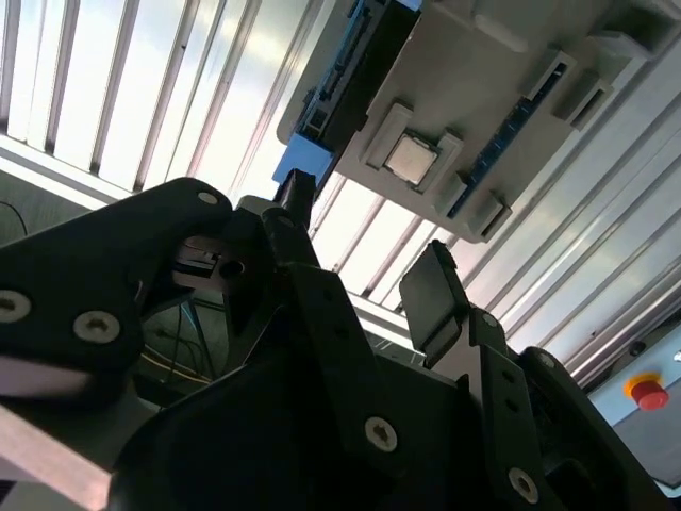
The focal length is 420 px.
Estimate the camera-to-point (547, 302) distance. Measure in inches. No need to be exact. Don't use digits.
seventeen inches

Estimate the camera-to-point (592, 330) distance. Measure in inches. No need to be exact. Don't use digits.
eighteen inches

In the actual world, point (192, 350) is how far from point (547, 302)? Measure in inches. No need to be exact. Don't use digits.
fifty-seven inches

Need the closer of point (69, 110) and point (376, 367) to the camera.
point (376, 367)

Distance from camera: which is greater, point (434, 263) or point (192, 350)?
point (192, 350)

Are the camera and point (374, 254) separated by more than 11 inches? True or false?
true

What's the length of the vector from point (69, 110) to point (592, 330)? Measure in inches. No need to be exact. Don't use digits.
twenty-one inches

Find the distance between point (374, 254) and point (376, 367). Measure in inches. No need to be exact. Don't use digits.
thirteen inches

